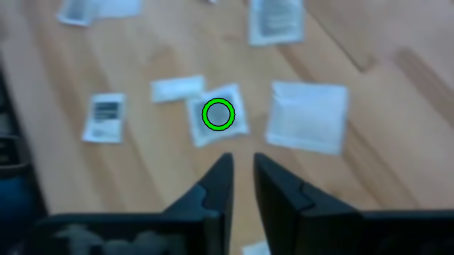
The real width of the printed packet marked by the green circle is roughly 5.8 cm.
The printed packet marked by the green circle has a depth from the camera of 23.0 cm.
